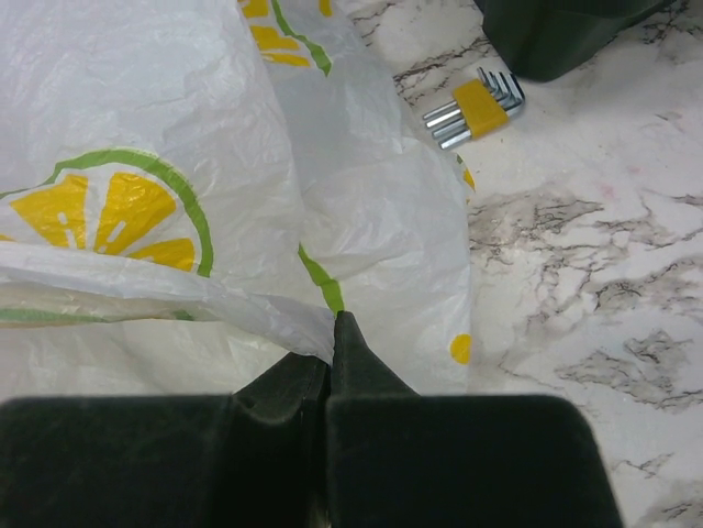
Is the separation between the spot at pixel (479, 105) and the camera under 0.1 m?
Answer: No.
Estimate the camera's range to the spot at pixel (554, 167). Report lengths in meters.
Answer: 0.254 m.
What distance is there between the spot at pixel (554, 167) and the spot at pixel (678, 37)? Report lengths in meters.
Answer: 0.108 m.
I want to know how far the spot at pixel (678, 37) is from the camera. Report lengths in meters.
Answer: 0.255 m.
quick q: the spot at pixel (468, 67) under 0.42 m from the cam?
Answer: Yes.
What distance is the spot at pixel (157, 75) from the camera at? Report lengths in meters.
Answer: 0.163 m.
